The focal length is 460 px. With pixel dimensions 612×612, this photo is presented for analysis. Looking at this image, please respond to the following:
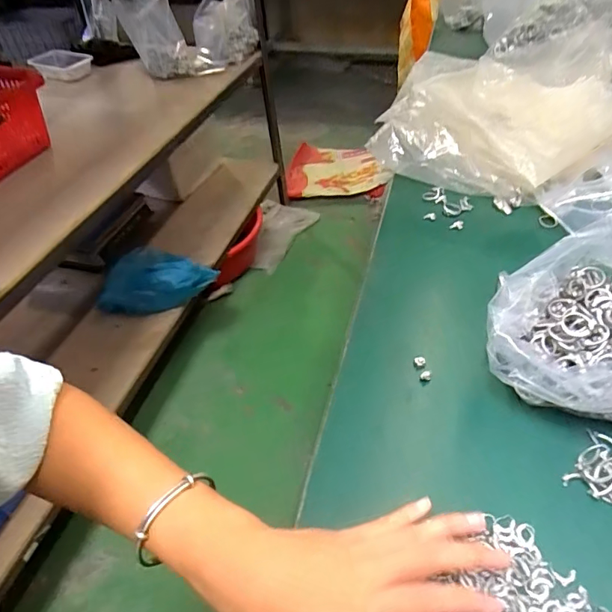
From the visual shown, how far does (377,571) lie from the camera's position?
25.3 cm

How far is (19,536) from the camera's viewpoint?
83.6 cm

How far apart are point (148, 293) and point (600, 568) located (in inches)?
41.10

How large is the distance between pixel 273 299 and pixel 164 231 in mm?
384

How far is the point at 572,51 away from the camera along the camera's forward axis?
2.408ft

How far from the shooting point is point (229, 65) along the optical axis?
120.1 cm

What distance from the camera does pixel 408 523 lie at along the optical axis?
28.6 centimetres

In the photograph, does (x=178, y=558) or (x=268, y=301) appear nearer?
(x=178, y=558)

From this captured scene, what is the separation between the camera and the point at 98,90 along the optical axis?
1.257 m

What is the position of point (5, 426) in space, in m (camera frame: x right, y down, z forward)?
(-0.186, 0.075, 0.294)

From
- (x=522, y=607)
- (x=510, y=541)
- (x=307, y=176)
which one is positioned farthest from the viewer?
(x=307, y=176)

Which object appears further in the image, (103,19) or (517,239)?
(103,19)

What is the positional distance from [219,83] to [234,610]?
1.215 metres

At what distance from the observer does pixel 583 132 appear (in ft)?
1.922

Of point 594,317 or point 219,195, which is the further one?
point 219,195

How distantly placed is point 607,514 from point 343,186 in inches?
61.72

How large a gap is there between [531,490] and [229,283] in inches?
48.42

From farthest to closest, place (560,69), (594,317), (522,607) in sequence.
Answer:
(560,69) → (594,317) → (522,607)

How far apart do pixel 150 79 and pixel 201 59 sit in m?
0.142

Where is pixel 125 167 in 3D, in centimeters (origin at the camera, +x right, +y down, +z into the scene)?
(-35.2, -27.1, 92.3)

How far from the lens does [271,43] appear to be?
2.260m

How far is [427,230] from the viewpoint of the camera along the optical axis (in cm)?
53.9

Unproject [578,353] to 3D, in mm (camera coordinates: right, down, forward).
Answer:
(210, 37, 349)
